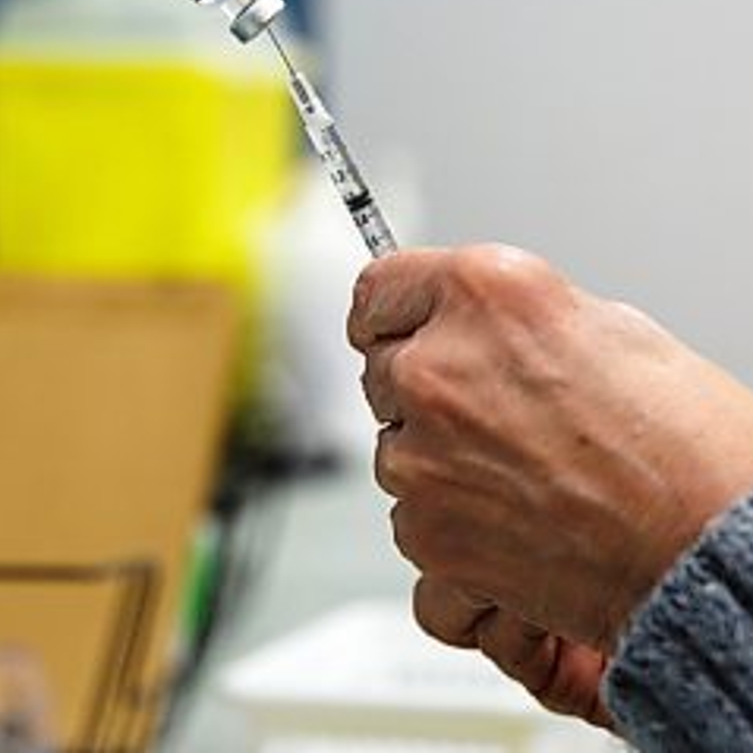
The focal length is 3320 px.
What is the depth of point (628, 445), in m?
0.764
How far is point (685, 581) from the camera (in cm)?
74.4
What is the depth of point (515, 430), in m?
0.776
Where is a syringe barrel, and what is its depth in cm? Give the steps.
Pixel: (354, 190)
Edge pixels: (322, 127), (389, 253)
Apparent size = √((389 − 322)² + (253 − 127)²) = 143 px
Real size ≈ 3.7 cm
Depth = focal length × real size / apparent size = 3320 × 3.7 / 143 = 85.9 cm
